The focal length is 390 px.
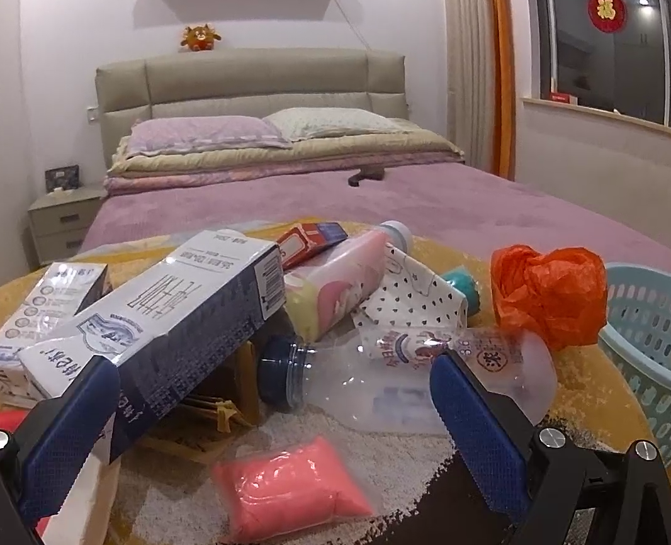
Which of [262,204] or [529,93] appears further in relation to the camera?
[529,93]

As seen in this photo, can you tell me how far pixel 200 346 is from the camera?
161 mm

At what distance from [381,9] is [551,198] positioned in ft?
5.873

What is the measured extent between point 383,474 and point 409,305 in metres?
0.123

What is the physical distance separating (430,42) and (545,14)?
0.936 meters

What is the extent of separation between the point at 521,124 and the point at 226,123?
1.794 meters

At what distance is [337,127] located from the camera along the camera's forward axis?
1.754 m

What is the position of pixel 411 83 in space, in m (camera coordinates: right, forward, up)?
(0.580, 2.500, 1.326)

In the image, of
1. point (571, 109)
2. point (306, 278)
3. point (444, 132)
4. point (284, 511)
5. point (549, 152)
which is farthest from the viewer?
point (444, 132)

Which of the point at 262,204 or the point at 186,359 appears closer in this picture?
the point at 186,359

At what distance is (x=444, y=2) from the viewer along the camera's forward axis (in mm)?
2334

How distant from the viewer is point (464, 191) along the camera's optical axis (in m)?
1.395

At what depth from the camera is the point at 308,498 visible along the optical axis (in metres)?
0.143

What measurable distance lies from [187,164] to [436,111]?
197.7cm

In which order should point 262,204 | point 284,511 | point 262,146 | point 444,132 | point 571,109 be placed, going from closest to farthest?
point 284,511 < point 262,204 < point 262,146 < point 571,109 < point 444,132

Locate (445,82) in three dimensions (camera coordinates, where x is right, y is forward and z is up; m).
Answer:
(0.877, 2.590, 1.401)

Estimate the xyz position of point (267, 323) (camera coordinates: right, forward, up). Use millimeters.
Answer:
(-37, 212, -29)

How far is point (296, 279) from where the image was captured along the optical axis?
0.244 m

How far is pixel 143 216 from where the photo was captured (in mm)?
1127

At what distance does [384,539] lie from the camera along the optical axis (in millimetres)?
143

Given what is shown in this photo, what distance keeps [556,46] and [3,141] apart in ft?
10.401

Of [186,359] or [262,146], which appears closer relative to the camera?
[186,359]

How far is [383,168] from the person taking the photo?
66.19 inches
